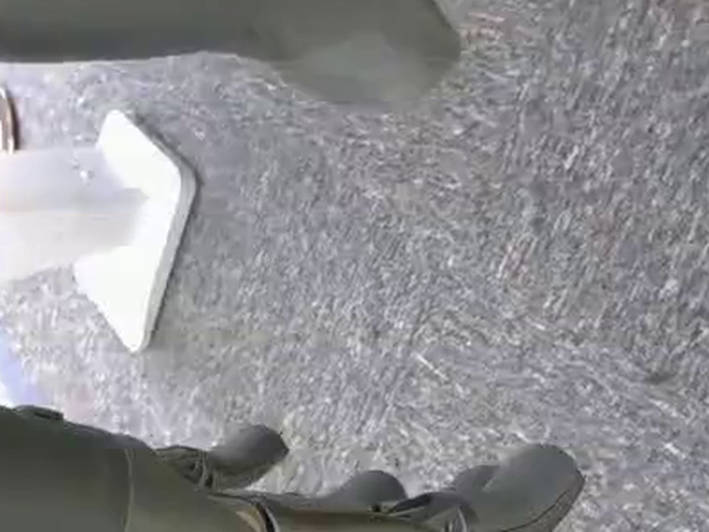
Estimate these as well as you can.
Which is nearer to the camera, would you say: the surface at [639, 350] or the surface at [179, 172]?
the surface at [639, 350]
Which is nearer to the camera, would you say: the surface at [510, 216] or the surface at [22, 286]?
the surface at [510, 216]
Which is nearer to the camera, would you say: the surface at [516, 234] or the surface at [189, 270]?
the surface at [516, 234]
